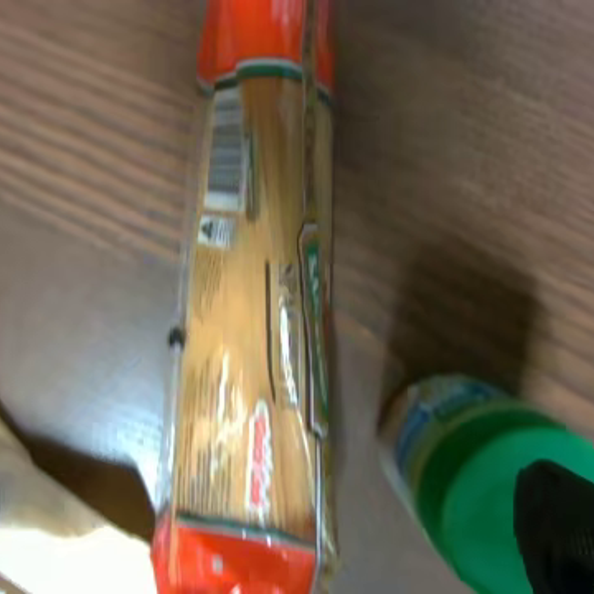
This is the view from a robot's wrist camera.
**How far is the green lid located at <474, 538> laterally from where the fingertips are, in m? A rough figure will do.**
Just about 0.08 meters to the right.

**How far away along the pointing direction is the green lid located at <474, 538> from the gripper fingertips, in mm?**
Looks like 56 millimeters.

